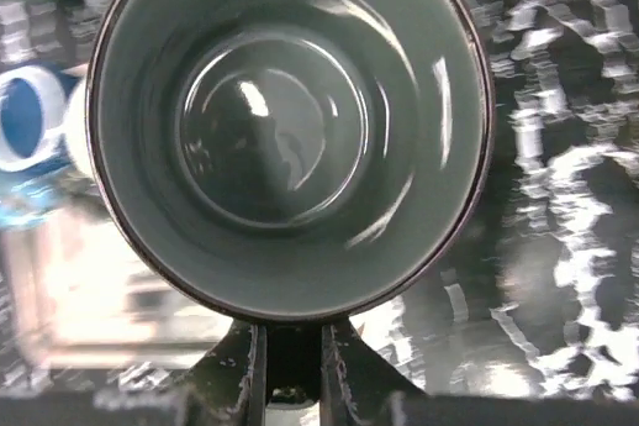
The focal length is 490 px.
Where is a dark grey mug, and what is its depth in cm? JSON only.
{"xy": [291, 126], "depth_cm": 13.1}
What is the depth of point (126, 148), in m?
0.105
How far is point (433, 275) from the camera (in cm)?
32.3
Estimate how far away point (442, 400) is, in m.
0.034
